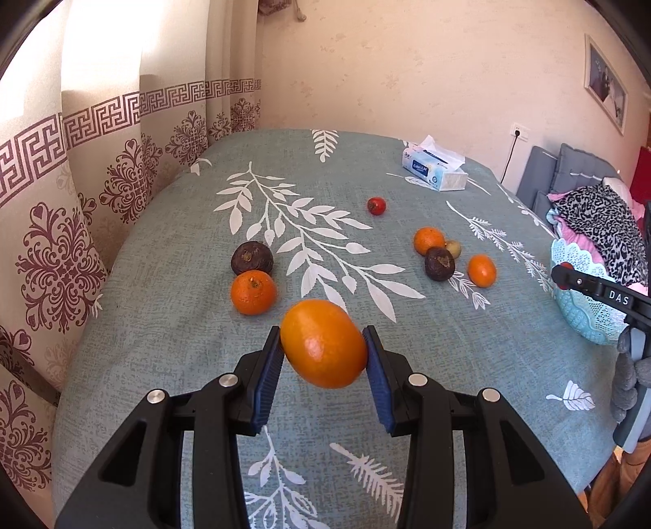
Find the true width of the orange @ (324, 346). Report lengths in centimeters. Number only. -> 3.2
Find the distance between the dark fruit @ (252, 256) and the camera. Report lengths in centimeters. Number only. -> 23.1
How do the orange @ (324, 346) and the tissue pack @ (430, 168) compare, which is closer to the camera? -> orange
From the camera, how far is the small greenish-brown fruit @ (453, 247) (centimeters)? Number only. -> 27.8
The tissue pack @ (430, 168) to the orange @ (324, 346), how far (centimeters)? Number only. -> 45.9
